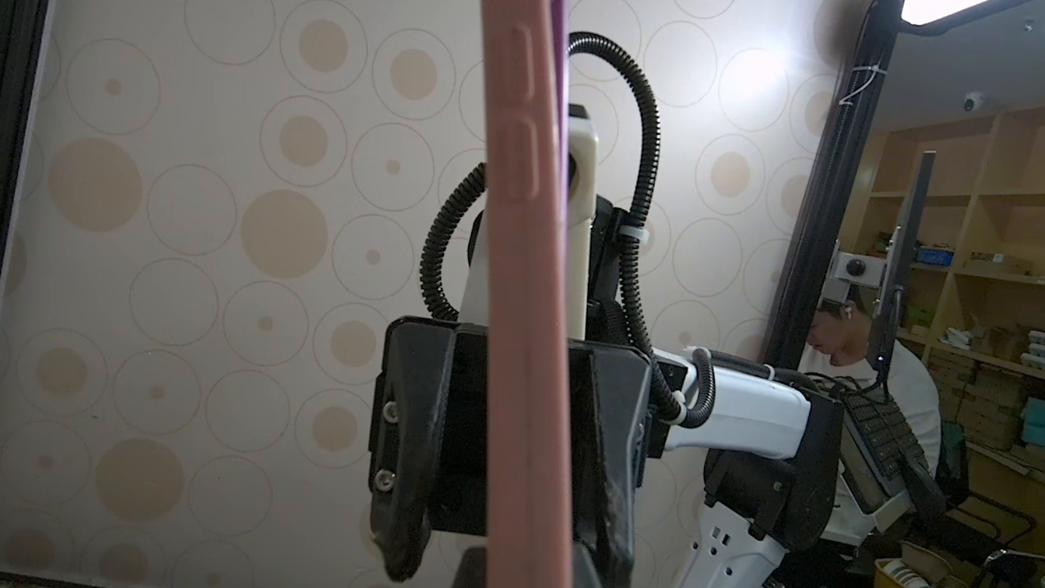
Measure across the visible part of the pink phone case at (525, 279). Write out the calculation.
Actual size ~ 1.0 cm
Opposite edges: (490, 280), (564, 279)
Size in pixels = sqrt((564 - 490)**2 + (280 - 279)**2) = 74 px
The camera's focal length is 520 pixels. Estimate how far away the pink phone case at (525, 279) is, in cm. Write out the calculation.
Depth = focal length * actual size / size in pixels = 520 * 1.0 / 74 = 7.0 cm
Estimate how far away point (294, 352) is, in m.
0.69
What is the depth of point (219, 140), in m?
0.65
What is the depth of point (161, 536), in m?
0.68
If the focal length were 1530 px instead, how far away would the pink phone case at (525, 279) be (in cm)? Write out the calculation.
Depth = focal length * actual size / size in pixels = 1530 * 1.0 / 74 = 20.7 cm
